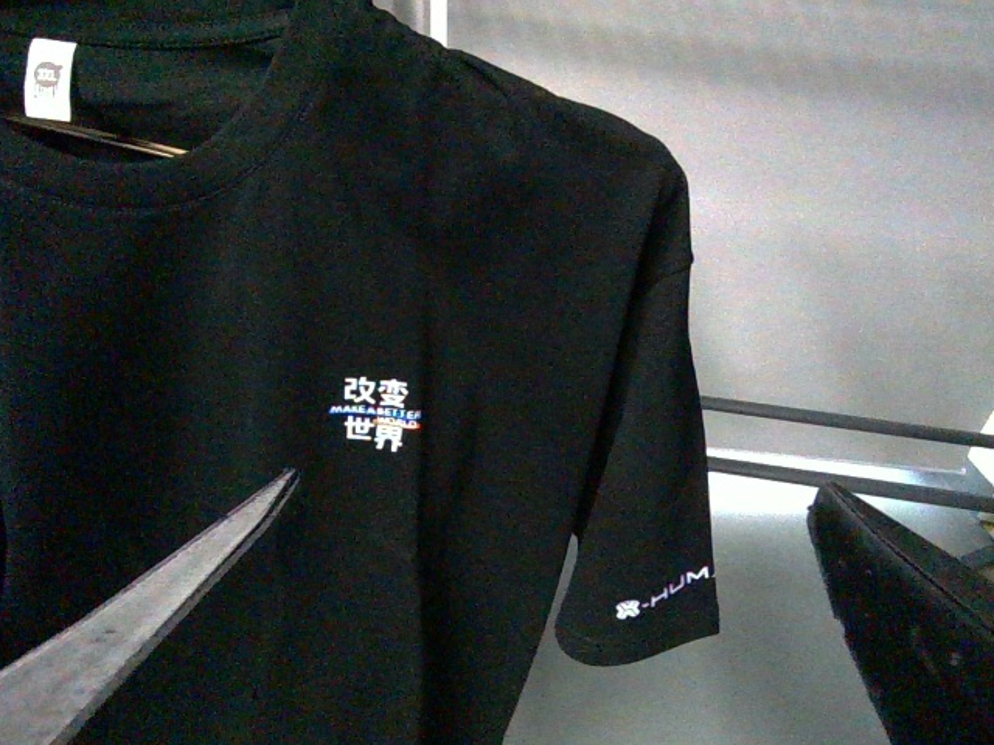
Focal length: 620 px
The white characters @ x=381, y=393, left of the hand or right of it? left
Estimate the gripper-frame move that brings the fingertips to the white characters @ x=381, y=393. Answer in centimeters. 6.6 cm to the left; 8.8 cm down; 17.7 cm forward
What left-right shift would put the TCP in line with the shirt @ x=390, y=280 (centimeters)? 5.7 cm to the left
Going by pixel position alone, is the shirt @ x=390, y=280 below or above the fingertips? above
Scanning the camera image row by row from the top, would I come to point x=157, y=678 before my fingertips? no
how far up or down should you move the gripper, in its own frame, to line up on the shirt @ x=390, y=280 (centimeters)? 3.2 cm down
